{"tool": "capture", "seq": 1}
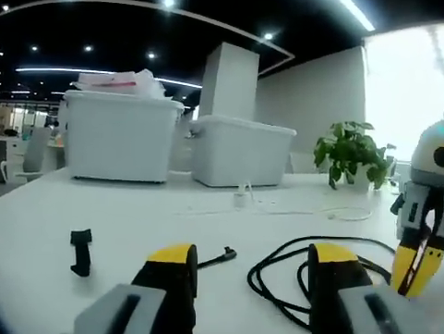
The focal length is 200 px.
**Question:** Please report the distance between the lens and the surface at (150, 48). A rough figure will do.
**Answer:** roughly 348 cm

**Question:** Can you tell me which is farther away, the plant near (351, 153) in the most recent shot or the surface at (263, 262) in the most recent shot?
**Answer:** the plant near (351, 153) in the most recent shot

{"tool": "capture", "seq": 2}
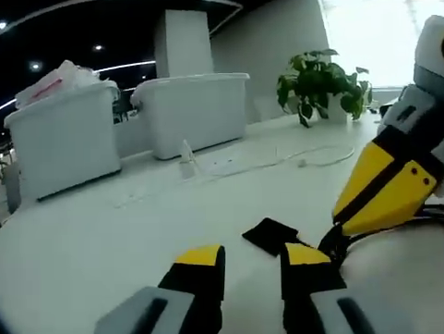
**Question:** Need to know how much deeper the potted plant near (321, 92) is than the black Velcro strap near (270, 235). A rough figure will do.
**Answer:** roughly 48 cm

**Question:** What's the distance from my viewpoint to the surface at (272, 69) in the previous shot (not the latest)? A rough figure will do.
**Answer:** roughly 394 cm

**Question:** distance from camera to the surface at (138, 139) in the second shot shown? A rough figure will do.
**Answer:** roughly 93 cm

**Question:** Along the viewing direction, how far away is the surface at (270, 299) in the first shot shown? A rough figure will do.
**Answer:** roughly 15 cm

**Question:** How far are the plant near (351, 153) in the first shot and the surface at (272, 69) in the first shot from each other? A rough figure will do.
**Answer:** roughly 393 cm

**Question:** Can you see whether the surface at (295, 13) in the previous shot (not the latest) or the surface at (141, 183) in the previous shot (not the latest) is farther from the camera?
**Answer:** the surface at (295, 13) in the previous shot (not the latest)

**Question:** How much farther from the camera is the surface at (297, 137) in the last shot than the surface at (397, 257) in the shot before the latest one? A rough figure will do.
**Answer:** 47 cm

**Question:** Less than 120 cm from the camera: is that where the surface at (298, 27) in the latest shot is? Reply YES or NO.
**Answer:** NO

